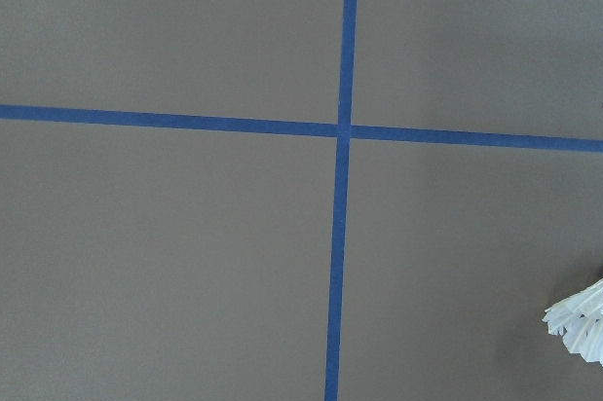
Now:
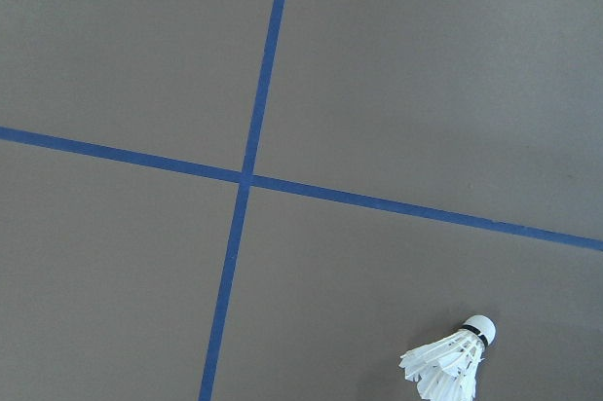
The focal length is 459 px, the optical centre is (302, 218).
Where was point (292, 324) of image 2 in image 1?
[415, 287]
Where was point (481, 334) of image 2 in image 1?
out of view
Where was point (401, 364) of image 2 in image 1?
[545, 318]
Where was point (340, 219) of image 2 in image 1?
[456, 163]
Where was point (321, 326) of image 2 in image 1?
[448, 286]
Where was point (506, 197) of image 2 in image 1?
out of view
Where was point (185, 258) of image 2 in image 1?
[289, 229]
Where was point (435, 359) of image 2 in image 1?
[596, 311]
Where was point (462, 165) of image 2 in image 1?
[593, 81]
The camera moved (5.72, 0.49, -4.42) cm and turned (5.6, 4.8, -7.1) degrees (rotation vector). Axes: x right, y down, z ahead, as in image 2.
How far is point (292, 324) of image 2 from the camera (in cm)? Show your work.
Match in image 1: (415, 287)
Lens distortion: small
Without the rotation = (415, 287) rotated by (-5.6, -4.8, 7.1) degrees = (365, 343)
Disparity in x = 365 - 292 = 73 px
Pixels from centre = 365 - 302 = 63 px
Depth = (focal length · move right - pixels from centre · move ahead) / disparity = (459 · 5.72 - 63 · (-4.42)) / 73 = (2625.48 - (-278.46)) / 73 = 2903.94 / 73 = 39.8 cm
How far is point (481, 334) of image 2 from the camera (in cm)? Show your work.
Match in image 1: out of view, so can't triangulate
Estimated depth ≈ 39.6 cm
